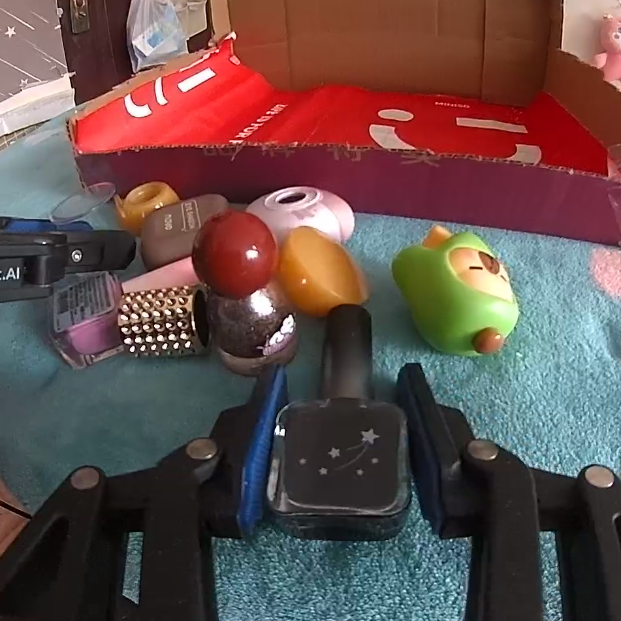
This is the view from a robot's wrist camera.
Going straight from the green toy at (460, 294) to the dark bottle at (342, 464) covers 6.3cm.
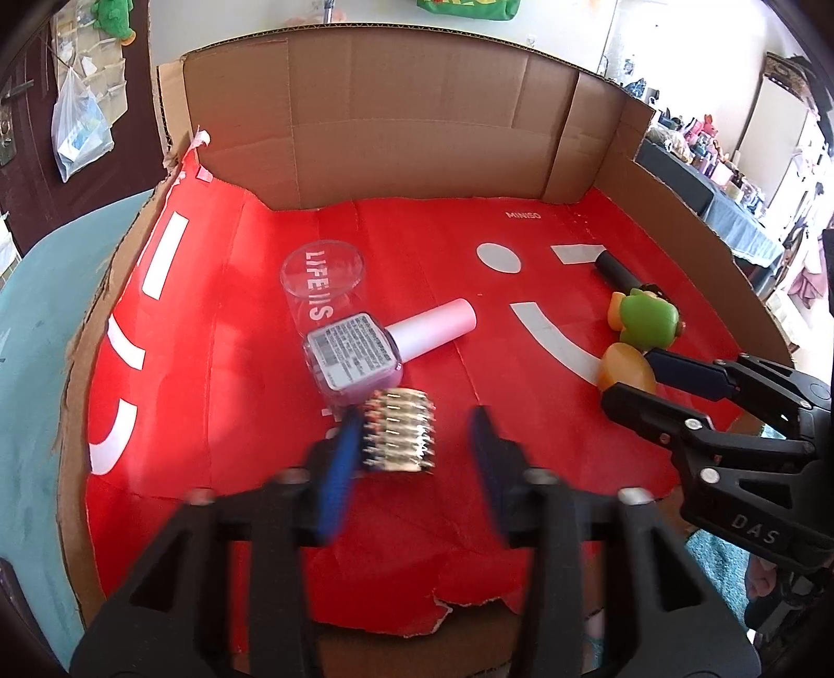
Going straight from the gold studded block at (401, 437) to the red sheet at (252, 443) covers 6.0cm.
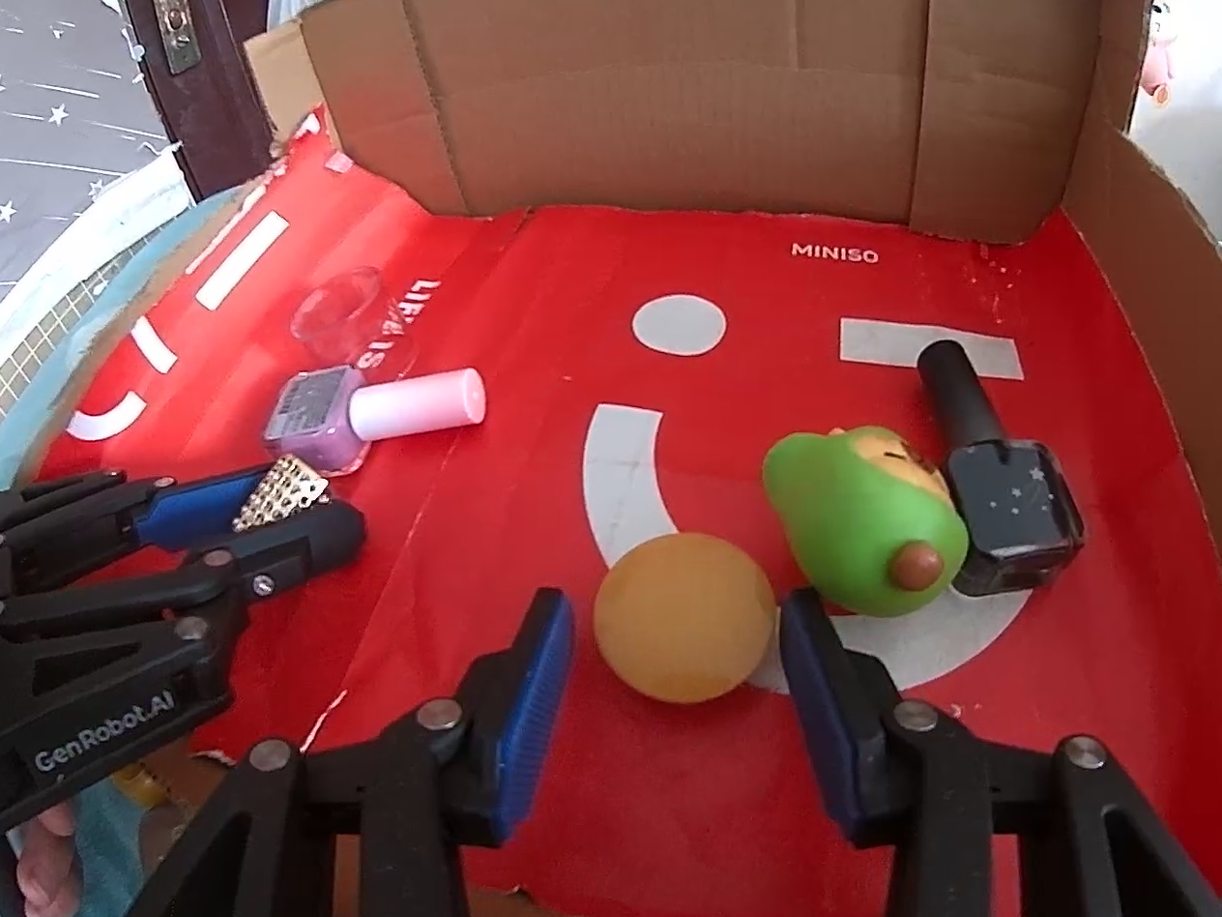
Going straight from the black nail polish bottle at (1003, 484) to the orange ball at (683, 618) covers 8.3cm.
